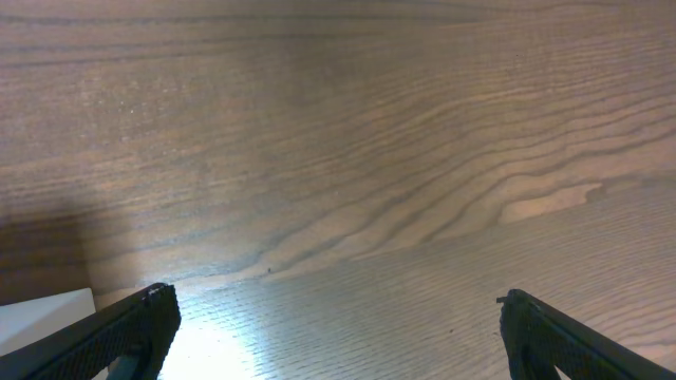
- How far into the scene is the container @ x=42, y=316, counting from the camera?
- 0.209 m
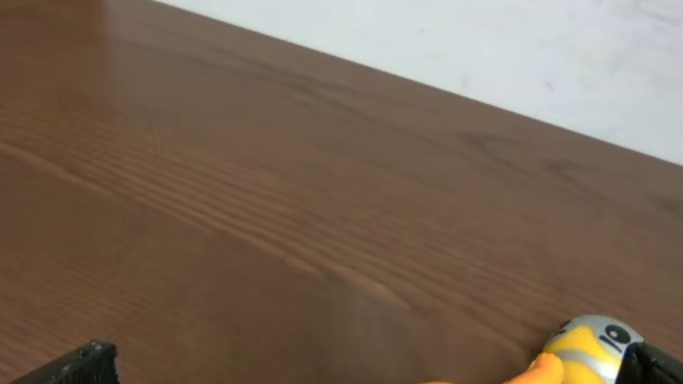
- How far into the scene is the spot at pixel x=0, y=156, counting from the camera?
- 0.392 m
